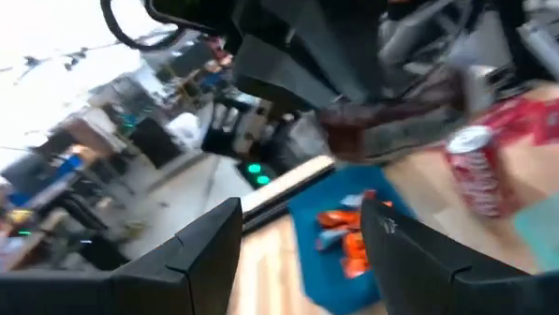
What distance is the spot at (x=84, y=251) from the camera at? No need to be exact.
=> Around 285 cm.
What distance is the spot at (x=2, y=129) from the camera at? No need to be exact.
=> Around 404 cm.
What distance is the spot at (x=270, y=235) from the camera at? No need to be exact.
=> Around 70 cm.
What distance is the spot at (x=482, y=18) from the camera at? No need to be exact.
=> Around 56 cm.
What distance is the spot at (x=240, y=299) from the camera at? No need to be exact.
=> Around 58 cm.
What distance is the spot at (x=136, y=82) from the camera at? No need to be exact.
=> Around 523 cm.
